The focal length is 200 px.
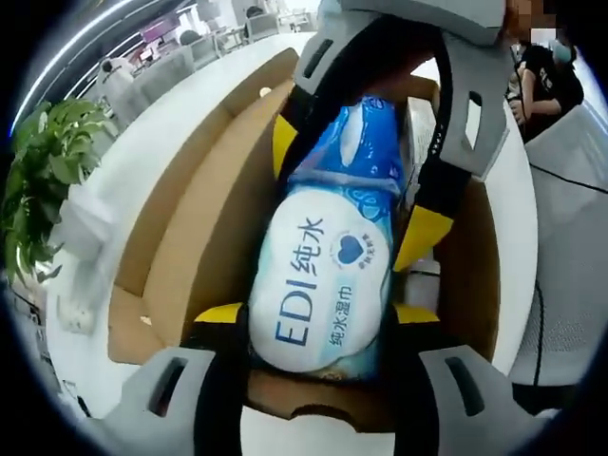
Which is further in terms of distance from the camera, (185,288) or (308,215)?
(308,215)

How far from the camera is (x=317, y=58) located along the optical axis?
8.3cm

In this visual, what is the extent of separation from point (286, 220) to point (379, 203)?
6.4 centimetres

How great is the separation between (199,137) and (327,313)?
0.24m

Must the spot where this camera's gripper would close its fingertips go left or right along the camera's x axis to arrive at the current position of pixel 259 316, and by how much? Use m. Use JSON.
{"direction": "left", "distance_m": 0.027}

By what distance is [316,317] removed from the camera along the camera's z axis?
0.318 ft

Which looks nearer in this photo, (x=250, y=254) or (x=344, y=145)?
(x=250, y=254)

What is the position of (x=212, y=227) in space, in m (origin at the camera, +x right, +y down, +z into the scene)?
(-0.053, 0.003, 0.098)

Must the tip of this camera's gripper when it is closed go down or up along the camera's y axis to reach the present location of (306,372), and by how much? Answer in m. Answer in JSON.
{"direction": "down", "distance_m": 0.034}

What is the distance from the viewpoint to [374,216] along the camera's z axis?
0.410ft

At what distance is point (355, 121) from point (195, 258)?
0.17 m

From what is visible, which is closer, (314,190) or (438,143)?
(438,143)

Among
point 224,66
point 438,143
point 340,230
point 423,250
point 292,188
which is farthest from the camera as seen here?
point 224,66

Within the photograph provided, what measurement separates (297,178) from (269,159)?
0.092 feet

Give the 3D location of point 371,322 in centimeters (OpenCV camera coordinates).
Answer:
(3.2, 5.4, 9.5)

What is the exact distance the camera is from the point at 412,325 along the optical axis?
3.01 inches

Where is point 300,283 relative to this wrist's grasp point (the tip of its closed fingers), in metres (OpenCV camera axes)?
(-0.004, -0.017, -0.019)

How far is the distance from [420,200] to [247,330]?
0.358 feet

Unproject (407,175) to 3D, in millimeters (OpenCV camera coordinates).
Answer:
(83, -40, 160)

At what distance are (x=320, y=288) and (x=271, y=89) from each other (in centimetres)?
25.2

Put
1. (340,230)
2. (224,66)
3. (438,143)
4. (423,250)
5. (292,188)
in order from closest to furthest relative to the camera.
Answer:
1. (438,143)
2. (423,250)
3. (340,230)
4. (292,188)
5. (224,66)

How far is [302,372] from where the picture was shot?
0.09 m

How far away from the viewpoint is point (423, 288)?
0.12 meters

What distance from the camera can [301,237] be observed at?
4.56 inches

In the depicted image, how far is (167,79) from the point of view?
1.906ft

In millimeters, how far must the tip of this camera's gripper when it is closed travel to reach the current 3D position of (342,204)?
64

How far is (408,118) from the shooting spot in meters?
0.17
